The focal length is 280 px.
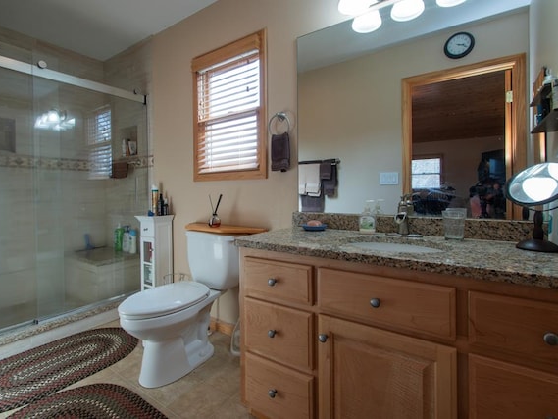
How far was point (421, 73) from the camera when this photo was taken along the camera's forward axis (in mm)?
1382

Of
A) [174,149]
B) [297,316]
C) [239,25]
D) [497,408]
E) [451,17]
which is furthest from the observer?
[174,149]

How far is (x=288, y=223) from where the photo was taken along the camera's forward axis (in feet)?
5.70

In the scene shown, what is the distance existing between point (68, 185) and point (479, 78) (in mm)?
3159

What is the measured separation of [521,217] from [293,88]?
4.22ft

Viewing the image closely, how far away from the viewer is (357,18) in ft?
4.95

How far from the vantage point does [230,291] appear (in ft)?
6.58

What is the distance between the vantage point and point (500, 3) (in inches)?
48.0

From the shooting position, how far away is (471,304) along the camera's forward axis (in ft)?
2.56

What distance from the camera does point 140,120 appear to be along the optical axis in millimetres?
2577

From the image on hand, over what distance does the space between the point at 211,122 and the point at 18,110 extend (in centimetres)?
173

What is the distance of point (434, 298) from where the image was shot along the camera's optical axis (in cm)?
82

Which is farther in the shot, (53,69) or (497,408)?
(53,69)

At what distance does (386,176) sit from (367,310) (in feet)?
2.55

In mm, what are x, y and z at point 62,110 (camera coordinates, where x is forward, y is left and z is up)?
(2470, 1981, 904)

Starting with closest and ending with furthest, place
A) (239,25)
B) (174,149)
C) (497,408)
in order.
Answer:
(497,408) < (239,25) < (174,149)

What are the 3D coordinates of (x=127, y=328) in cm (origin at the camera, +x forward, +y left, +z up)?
(137, 76, -60)

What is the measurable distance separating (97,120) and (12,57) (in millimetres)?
738

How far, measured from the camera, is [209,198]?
2.12 meters

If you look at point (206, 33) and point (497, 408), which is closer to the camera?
point (497, 408)

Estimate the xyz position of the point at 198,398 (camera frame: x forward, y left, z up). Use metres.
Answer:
(1.40, 0.41, -0.96)

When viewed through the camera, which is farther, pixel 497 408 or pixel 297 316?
pixel 297 316

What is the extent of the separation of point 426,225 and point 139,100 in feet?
8.39
